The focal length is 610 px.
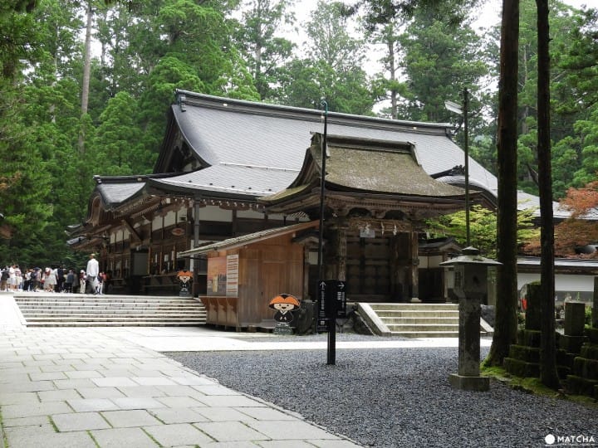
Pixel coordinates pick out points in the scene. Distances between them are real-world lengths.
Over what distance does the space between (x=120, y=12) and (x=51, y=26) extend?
7.86m

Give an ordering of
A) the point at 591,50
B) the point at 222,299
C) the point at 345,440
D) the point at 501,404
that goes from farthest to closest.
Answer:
the point at 222,299 → the point at 591,50 → the point at 501,404 → the point at 345,440

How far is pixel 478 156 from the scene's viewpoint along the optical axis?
41750 mm

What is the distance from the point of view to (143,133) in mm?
37562

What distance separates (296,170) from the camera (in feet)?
81.3

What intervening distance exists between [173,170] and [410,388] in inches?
871

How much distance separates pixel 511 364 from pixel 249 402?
392 centimetres

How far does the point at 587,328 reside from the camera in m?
7.04

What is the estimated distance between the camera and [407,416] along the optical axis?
5.55m

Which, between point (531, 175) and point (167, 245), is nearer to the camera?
point (167, 245)

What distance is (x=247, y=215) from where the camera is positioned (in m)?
21.1

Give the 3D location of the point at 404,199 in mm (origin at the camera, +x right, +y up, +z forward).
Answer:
(2861, 667, 16516)

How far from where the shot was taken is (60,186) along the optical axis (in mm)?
36719

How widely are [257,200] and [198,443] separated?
14.4 meters

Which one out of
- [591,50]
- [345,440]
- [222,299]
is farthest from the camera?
[222,299]

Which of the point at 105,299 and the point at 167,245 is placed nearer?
the point at 105,299

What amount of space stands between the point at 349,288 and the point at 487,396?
1146 cm

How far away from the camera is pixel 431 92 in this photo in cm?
4497

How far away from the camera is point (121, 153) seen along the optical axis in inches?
1417

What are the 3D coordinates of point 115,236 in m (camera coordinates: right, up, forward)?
(-9.40, -0.66, 30.98)

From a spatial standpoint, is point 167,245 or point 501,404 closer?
point 501,404

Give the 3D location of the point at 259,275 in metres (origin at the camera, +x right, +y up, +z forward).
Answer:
(-1.04, -1.34, 15.95)

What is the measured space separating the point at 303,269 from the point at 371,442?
11980mm
